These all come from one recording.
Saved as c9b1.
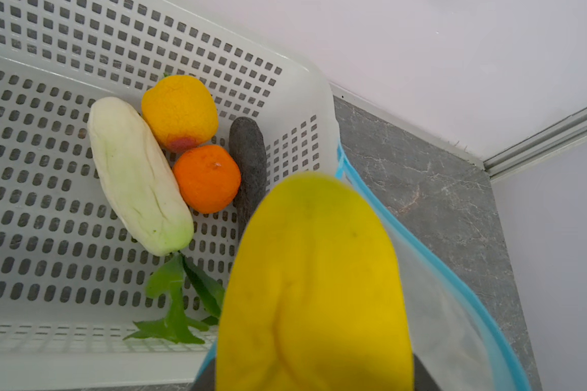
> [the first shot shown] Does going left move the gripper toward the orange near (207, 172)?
yes
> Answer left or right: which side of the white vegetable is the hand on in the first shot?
right
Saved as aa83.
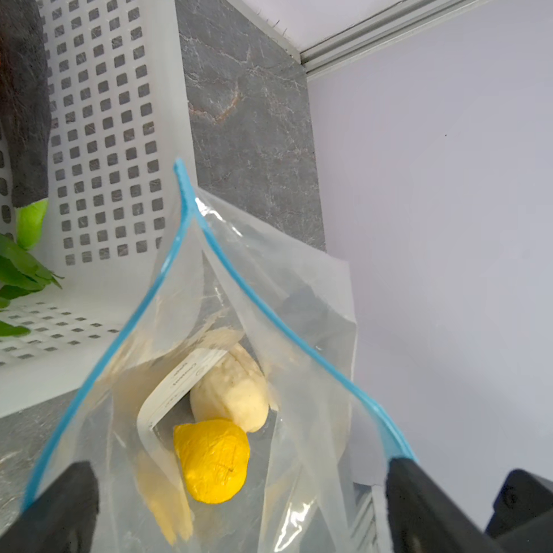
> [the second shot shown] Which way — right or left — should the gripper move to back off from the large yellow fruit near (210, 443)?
right
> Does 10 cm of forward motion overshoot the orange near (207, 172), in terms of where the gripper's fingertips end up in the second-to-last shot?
no
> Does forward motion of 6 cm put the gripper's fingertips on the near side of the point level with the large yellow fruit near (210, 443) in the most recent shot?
yes
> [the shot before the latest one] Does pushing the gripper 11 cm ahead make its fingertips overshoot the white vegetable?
no
